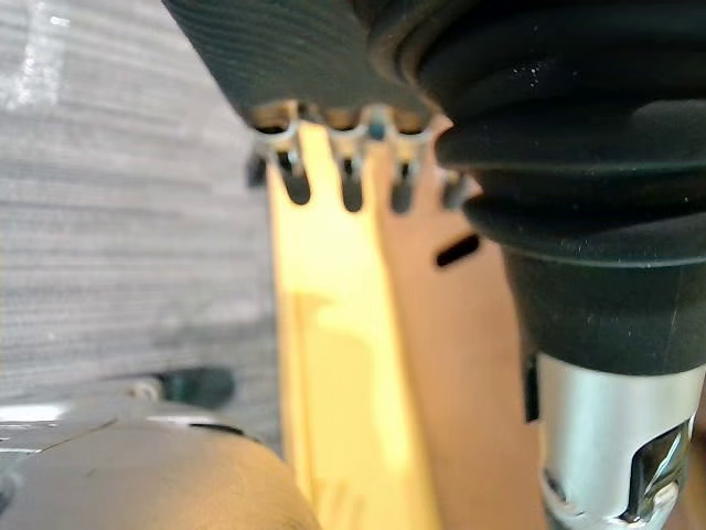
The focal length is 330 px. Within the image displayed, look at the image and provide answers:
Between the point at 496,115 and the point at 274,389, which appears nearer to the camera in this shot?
the point at 496,115

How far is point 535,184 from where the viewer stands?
0.180ft

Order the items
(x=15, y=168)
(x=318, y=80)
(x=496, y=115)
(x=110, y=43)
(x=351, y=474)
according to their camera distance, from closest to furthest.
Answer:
(x=496, y=115) < (x=318, y=80) < (x=351, y=474) < (x=15, y=168) < (x=110, y=43)

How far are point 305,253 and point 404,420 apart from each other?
26.0 centimetres

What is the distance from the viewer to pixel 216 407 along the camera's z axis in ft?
1.678

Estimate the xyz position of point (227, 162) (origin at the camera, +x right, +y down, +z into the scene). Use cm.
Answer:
(-26.4, -22.1, 65.1)

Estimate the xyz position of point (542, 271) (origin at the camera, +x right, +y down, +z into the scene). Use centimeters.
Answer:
(3.3, -0.1, 6.1)

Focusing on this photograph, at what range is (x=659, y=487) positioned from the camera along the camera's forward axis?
7.0cm

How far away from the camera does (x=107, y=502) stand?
0.097m

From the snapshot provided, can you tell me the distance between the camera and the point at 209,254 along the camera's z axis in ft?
1.890

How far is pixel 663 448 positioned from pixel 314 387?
37.5 cm

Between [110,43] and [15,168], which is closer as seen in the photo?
[15,168]

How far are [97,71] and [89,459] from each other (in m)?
0.734

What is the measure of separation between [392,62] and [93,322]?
1.854 ft

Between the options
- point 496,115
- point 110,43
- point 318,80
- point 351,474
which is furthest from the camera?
point 110,43

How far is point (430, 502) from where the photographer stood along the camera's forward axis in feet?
1.380

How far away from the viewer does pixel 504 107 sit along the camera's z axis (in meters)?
0.054

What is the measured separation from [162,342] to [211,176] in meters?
0.312

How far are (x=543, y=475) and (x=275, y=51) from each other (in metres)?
0.120

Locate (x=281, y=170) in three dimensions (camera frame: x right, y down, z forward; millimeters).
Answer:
(-36, -47, 148)

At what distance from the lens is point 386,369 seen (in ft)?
1.497

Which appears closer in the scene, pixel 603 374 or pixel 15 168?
pixel 603 374

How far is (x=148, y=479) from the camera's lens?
10.8 cm
